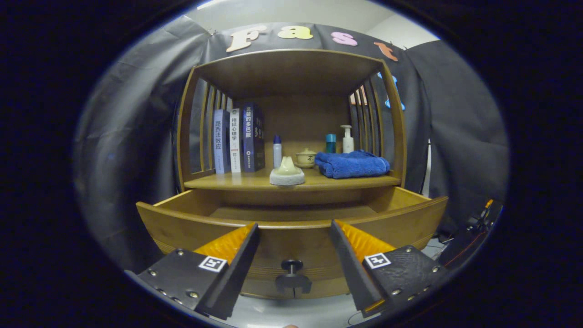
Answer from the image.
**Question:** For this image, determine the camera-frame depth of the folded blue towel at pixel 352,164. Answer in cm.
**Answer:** about 33.8 cm

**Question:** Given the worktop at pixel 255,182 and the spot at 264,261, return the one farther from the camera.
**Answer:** the worktop at pixel 255,182

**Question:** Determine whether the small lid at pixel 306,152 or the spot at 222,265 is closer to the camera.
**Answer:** the spot at 222,265

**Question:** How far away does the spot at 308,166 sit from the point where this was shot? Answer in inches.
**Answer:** about 21.6 in

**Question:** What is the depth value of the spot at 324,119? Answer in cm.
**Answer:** about 62.7 cm

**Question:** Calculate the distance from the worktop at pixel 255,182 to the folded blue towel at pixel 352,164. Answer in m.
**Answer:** about 0.233 m

